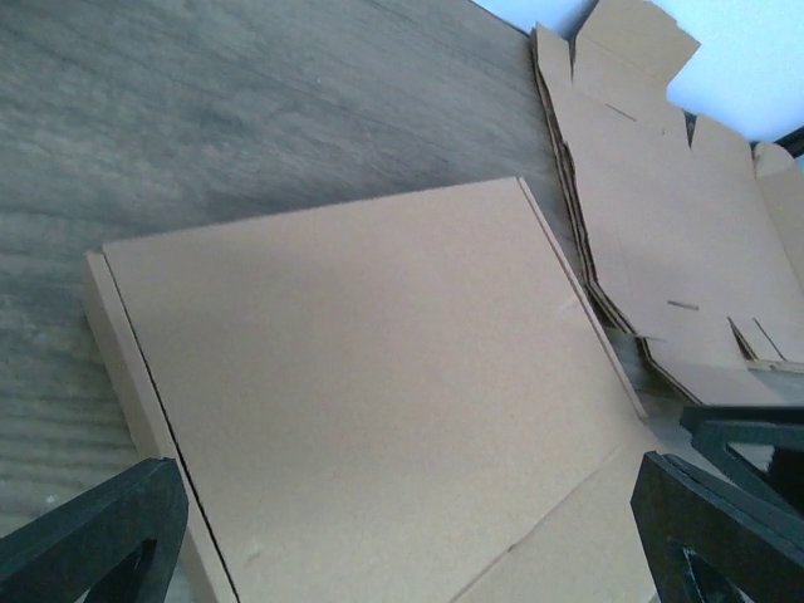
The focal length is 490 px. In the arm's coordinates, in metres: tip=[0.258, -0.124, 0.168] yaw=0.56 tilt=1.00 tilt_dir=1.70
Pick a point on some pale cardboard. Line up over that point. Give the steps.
Pale cardboard: pixel (383, 386)
Going straight down, the gripper lands at: (257, 508)
Offset right in the picture ≈ 0.050 m
Offset up in the picture ≈ 0.052 m
Picture right, in the arm's axes = (cos(yaw), sin(yaw)) = (cos(0.56), sin(0.56)) = (0.847, 0.531)
Picture up, in the arm's axes = (-sin(yaw), cos(yaw)) = (-0.531, 0.847)
Move = offset right × picture right + offset up × picture up = 0.050 × (0.847, 0.531) + 0.052 × (-0.531, 0.847) = (0.015, 0.071) m
Target = tip + move = (0.258, -0.124) + (0.015, 0.071) = (0.273, -0.053) m
Length of the move = √(0.015² + 0.071²) = 0.073 m
Lined up already (within 0.02 m)? 0.073 ≥ 0.02, so no
